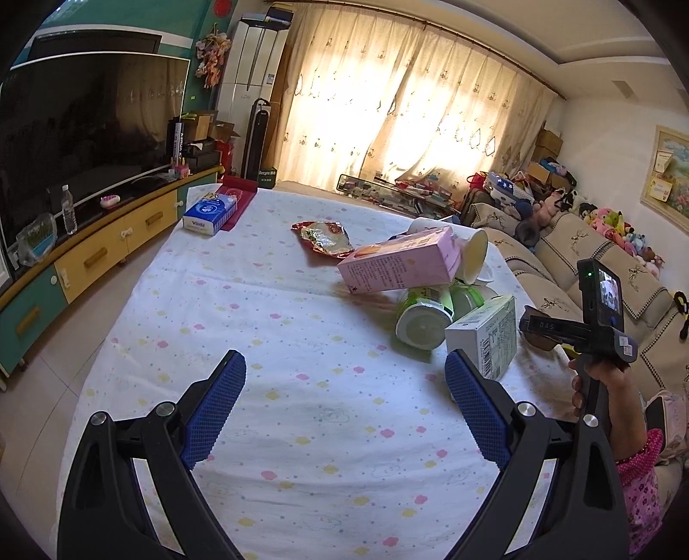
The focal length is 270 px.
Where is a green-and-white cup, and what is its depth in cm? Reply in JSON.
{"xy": [424, 319], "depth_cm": 23.5}
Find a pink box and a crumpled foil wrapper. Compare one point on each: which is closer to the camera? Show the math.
Pink box: at (401, 267), depth ≈ 24.9 cm
Crumpled foil wrapper: at (323, 237), depth ≈ 37.4 cm
Comparison: 24.9 < 37.4
Closer to the camera: pink box
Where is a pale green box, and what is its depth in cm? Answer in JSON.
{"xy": [485, 338], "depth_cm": 19.9}
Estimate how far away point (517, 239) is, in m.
1.93
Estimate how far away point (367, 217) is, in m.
0.47
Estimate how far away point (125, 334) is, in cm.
17.4
